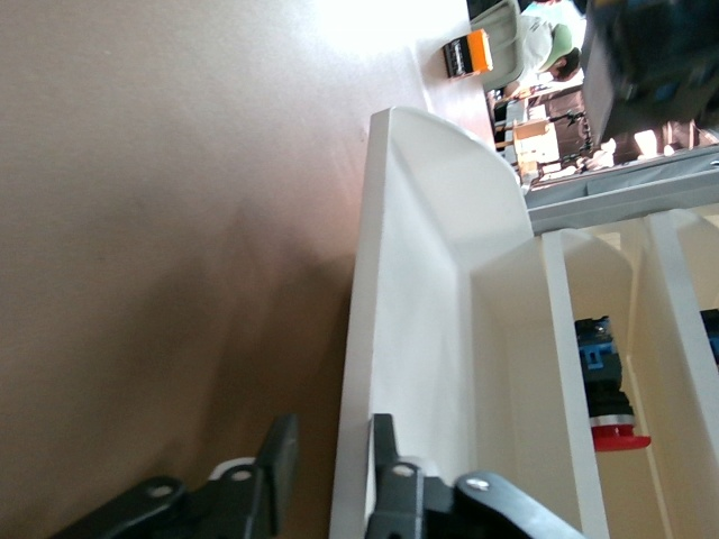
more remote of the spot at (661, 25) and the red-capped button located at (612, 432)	The red-capped button located at (612, 432)
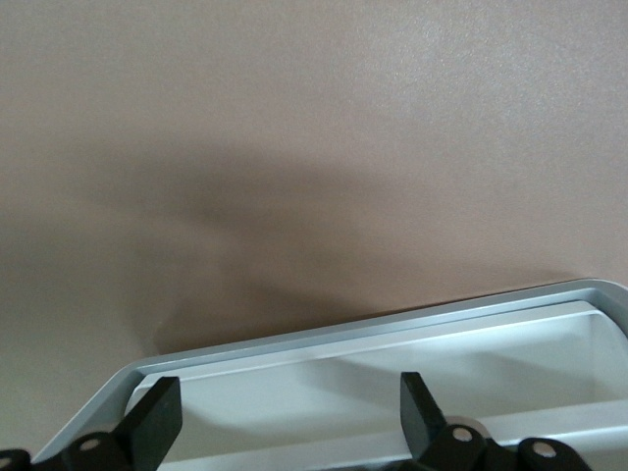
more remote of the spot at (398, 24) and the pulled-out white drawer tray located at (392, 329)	The pulled-out white drawer tray located at (392, 329)
